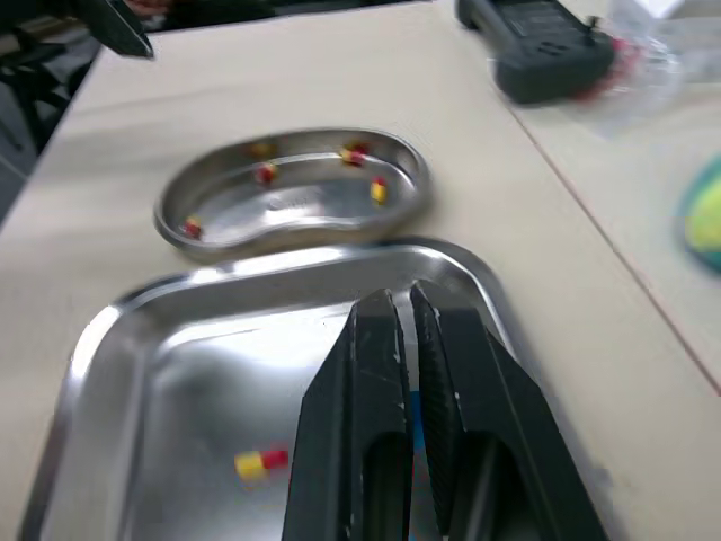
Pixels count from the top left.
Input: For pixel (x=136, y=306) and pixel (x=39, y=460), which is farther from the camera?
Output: pixel (x=136, y=306)
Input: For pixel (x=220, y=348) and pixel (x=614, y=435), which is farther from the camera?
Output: pixel (x=220, y=348)
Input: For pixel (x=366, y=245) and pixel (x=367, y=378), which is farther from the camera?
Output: pixel (x=366, y=245)
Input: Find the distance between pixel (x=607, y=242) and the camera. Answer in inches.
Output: ~10.3 inches
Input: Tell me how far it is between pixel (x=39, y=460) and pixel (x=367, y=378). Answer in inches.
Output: ~8.0 inches
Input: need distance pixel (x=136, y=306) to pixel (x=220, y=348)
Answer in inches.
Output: ~1.9 inches
